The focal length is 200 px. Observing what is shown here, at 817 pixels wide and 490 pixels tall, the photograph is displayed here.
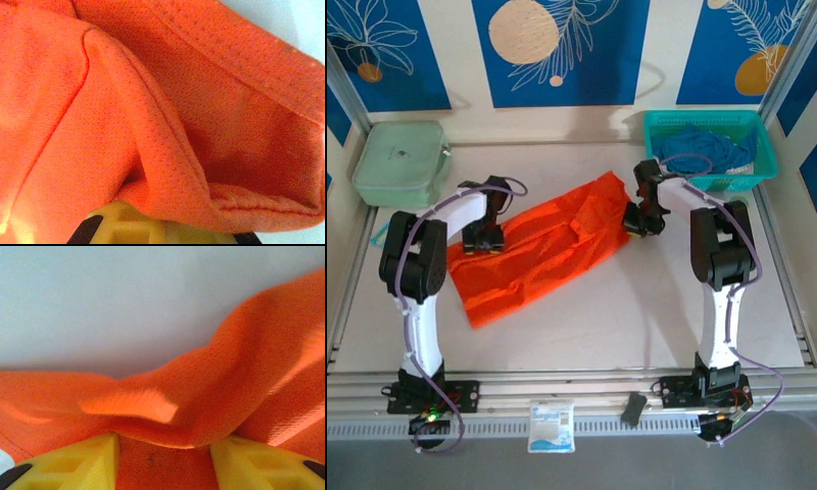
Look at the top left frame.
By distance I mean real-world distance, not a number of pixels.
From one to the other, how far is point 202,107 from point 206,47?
0.088 feet

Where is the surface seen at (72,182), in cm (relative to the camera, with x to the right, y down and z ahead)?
(-4.2, 2.8, 9.2)

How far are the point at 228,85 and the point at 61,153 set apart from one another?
0.272 feet

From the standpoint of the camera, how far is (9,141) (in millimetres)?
103

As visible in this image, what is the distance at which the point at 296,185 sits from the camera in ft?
0.287

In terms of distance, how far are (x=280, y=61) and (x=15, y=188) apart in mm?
145

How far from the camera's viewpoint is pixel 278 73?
8.6 centimetres

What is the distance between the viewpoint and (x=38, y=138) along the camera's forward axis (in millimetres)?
98

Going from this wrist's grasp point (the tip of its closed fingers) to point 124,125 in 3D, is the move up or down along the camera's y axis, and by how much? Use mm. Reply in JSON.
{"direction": "up", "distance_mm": 32}

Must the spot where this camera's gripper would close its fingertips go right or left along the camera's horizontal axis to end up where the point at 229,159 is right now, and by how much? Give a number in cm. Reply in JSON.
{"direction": "right", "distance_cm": 3.0}

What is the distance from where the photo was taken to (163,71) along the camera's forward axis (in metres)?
0.092

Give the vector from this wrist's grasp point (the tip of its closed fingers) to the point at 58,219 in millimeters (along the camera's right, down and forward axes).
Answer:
(-52, 15, 4)

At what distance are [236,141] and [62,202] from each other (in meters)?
0.088

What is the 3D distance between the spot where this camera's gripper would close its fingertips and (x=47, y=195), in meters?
0.058

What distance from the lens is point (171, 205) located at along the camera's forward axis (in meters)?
0.064

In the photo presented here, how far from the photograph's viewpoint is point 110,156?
8.7 cm

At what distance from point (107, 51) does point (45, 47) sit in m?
0.037

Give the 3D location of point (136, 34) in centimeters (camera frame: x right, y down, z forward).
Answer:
(-1.1, -4.0, 9.2)

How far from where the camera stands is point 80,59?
88 mm

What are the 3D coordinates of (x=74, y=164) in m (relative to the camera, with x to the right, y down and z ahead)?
(-0.040, 0.019, 0.091)

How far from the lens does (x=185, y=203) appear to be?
0.206ft

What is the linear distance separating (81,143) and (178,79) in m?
0.053
